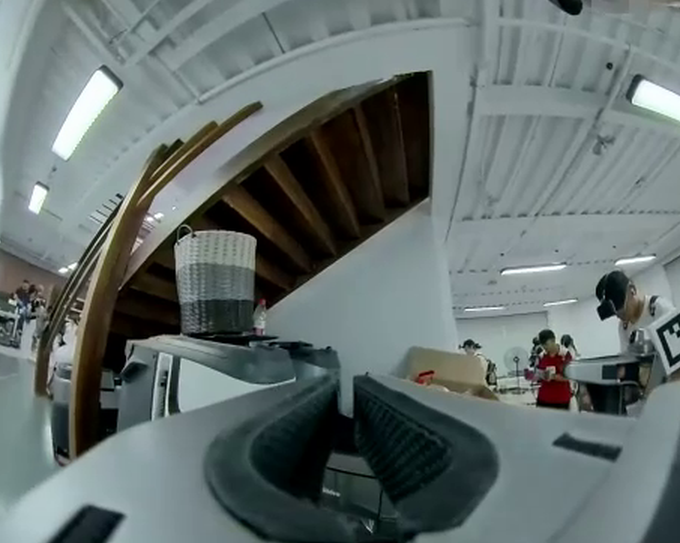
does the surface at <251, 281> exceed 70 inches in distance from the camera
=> Nope
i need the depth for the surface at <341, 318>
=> 78.3 inches.
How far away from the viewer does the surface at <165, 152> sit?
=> Close to 52.7 inches.
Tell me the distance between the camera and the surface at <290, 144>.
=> 40.6 inches from the camera.
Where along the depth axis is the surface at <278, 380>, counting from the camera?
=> Roughly 31.7 inches from the viewpoint.
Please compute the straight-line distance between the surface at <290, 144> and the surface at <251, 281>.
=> 27.6 inches or so.
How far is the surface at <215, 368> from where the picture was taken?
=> Depth: 25.7 inches.
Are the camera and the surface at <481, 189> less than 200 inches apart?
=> Yep
